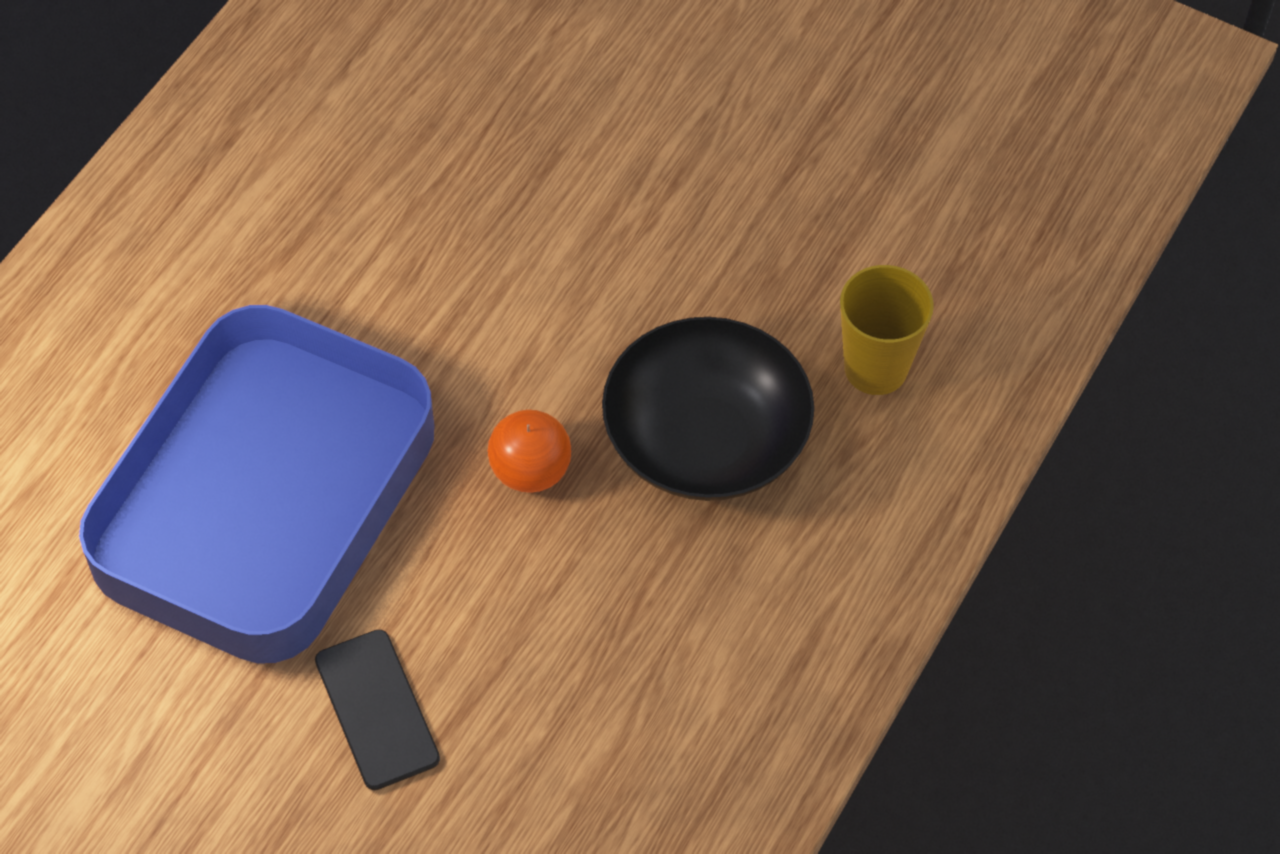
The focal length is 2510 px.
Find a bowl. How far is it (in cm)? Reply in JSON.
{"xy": [708, 408], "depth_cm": 240.5}
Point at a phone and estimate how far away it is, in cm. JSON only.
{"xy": [377, 709], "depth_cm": 223.3}
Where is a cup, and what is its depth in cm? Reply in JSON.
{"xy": [888, 317], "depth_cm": 241.4}
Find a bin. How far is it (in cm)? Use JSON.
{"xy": [259, 483], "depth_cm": 235.8}
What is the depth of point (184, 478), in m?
2.360
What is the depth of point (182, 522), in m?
2.336
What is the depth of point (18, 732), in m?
2.227
